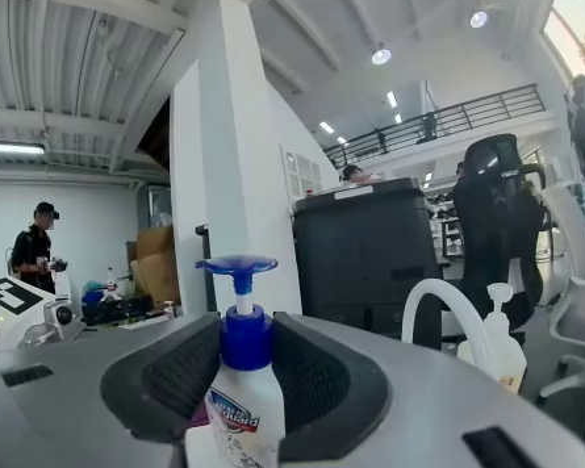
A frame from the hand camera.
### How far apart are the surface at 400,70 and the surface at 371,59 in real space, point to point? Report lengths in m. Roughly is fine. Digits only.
0.79

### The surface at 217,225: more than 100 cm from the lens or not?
No.

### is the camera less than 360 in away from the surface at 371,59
Yes.

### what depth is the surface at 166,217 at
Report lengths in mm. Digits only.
1980

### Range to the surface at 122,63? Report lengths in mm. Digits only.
982

